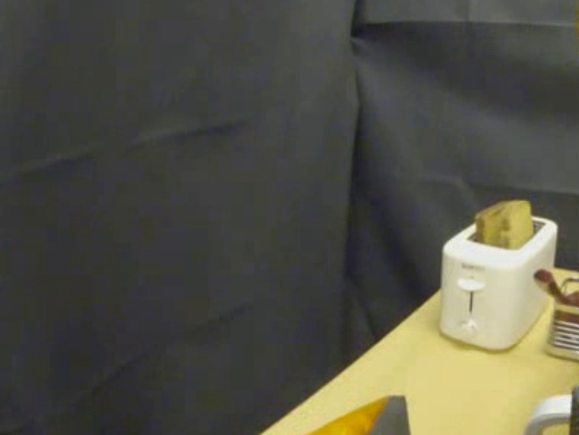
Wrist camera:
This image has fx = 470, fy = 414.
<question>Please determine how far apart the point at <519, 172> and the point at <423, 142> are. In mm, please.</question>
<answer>around 239 millimeters</answer>
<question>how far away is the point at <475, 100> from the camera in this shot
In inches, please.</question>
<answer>around 36.3 inches</answer>
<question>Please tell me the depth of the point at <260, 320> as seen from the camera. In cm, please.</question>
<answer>around 98.5 centimeters</answer>
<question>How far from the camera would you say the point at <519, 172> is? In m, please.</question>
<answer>around 0.910 meters</answer>
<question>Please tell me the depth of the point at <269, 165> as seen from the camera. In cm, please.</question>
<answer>around 93.9 centimeters</answer>
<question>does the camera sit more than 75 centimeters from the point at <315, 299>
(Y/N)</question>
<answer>Y</answer>
